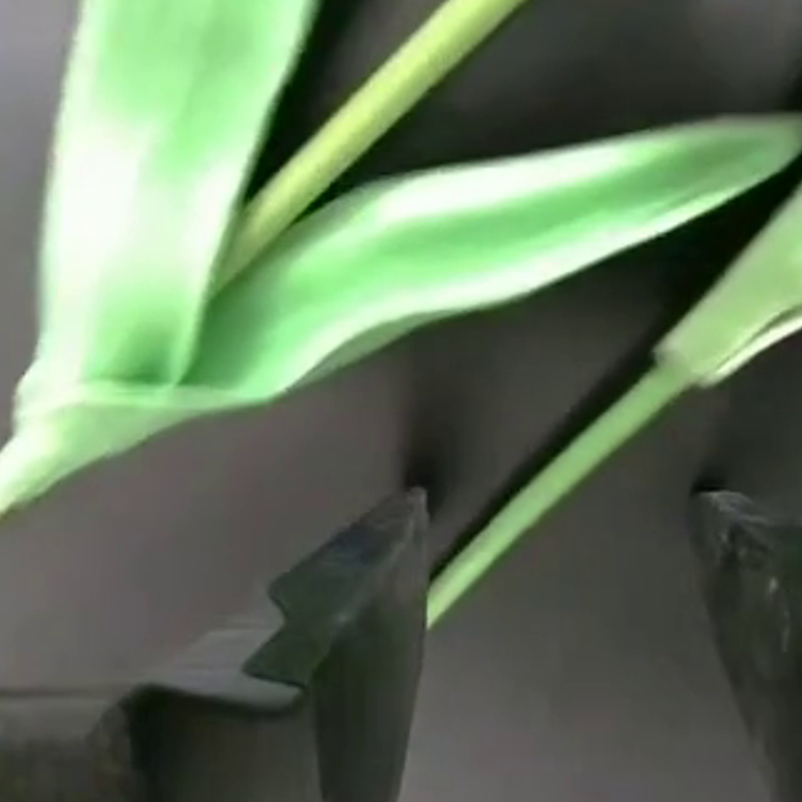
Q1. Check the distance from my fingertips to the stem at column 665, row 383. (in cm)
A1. 2.4 cm.

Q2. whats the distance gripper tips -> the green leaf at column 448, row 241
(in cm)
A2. 4.3 cm.

